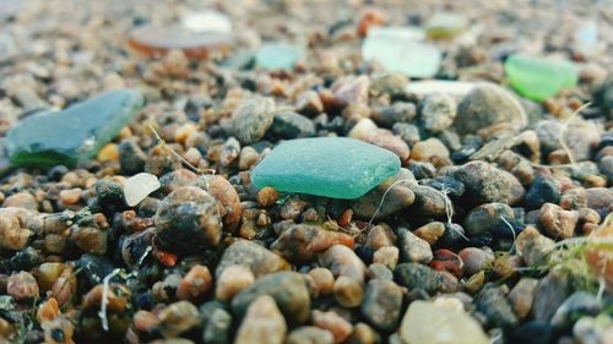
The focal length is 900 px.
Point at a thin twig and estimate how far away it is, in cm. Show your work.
Pixel: (178, 154)
Edge pixels: (150, 127), (213, 173)
Size in pixels = √((213 − 150)² + (173 − 127)²) = 78 px
Actual size ≈ 1.5 cm
Distance = focal length × actual size / size in pixels = 900 × 1.5 / 78 = 17.3 cm
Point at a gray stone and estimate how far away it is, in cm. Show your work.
Pixel: (280, 293)
Edge pixels: (236, 295), (309, 298)
Size in pixels = √((309 − 236)² + (298 − 295)²) = 73 px
Actual size ≈ 1.0 cm
Distance = focal length × actual size / size in pixels = 900 × 1.0 / 73 = 12.3 cm
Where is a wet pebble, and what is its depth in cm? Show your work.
Pixel: (308, 241)
Edge pixels: (271, 246), (352, 238)
Size in pixels = √((352 − 271)² + (246 − 238)²) = 81 px
Actual size ≈ 1.3 cm
Distance = focal length × actual size / size in pixels = 900 × 1.3 / 81 = 14.4 cm
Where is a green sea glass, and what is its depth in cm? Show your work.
Pixel: (326, 167)
Edge pixels: (253, 170), (399, 165)
Size in pixels = √((399 − 253)² + (170 − 165)²) = 146 px
Actual size ≈ 2.4 cm
Distance = focal length × actual size / size in pixels = 900 × 2.4 / 146 = 14.8 cm
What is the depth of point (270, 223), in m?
0.15
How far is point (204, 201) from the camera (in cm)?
14.0
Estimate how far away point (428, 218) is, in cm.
14.9
